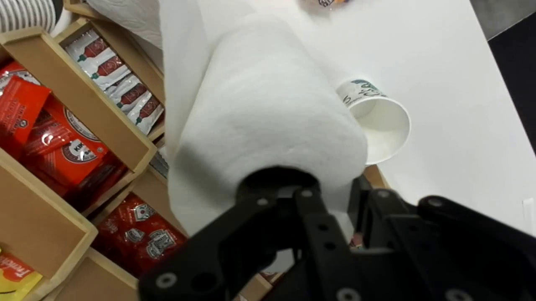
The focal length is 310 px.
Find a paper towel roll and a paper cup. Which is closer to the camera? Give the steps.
Paper towel roll: pixel (270, 119), depth ~ 13.3 cm
Paper cup: pixel (380, 114), depth ~ 41.9 cm
Depths: 13.3 < 41.9
Closer: paper towel roll
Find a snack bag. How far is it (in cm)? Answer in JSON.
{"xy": [19, 278], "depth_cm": 20.8}
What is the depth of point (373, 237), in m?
0.13
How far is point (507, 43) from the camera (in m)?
1.21
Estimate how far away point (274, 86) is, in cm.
14.2
